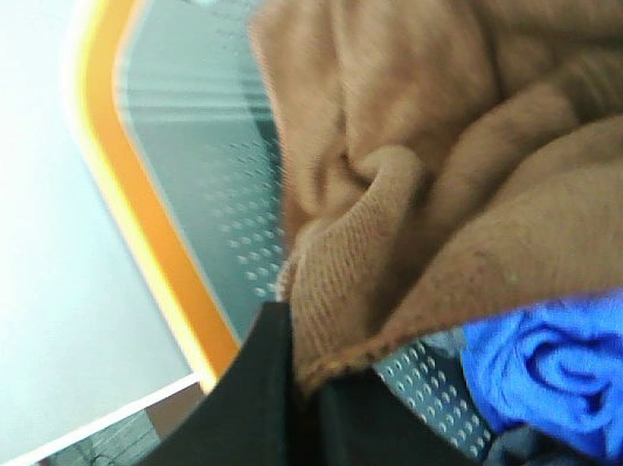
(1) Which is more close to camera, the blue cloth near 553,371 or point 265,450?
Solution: point 265,450
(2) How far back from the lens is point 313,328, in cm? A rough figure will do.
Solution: 10 cm
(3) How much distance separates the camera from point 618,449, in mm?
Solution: 292 mm
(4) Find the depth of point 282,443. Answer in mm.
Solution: 72 mm
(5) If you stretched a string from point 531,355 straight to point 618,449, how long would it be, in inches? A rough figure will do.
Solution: 2 in
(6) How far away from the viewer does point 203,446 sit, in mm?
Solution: 70 mm
